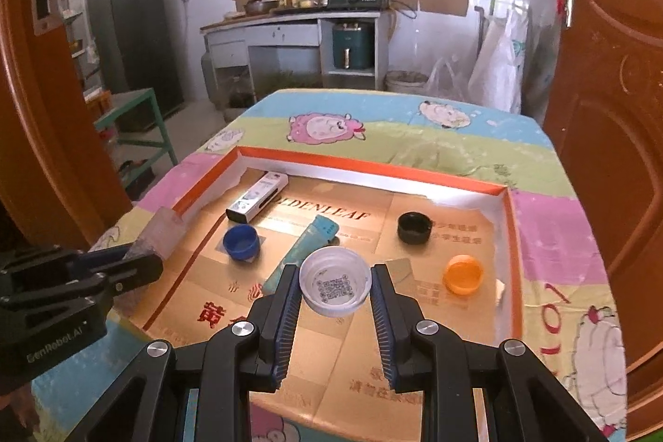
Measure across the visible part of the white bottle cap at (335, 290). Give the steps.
Physical span ≈ 3.1 cm
Opposite edges: (335, 246), (335, 317)
Span in the image = 317 - 246 = 71 px
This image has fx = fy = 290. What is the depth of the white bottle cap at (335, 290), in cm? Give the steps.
Depth = focal length * physical span / span in the image = 290 * 3.1 / 71 = 12.7 cm
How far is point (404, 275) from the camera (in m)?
0.194
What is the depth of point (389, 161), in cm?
34.0
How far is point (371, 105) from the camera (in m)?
0.484
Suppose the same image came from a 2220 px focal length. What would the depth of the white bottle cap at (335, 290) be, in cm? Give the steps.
Depth = focal length * physical span / span in the image = 2220 * 3.1 / 71 = 96.9 cm
